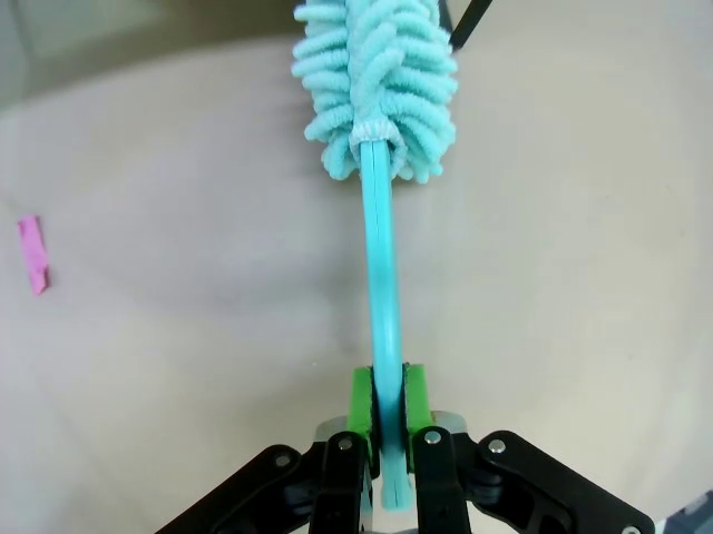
The distance from the camera to the teal chenille duster at pixel (379, 90) comes out to 130 millimetres.
The spot at (617, 487) has a depth from the camera of 243 millimetres.
The direct distance between the spot at (625, 512) and the spot at (241, 292) works out to 199 millimetres.
The vector from the teal chenille duster at pixel (379, 90) to the spot at (146, 396) has a length of 204 millimetres.
The distance from the camera to the spot at (312, 148) comes out to 219 millimetres.
The estimated distance from the spot at (604, 329) to the spot at (202, 95) is 297 millimetres.
Looking at the spot at (625, 512) and the spot at (202, 95), the one further back is the spot at (202, 95).
The spot at (146, 396) is at a depth of 207 millimetres.
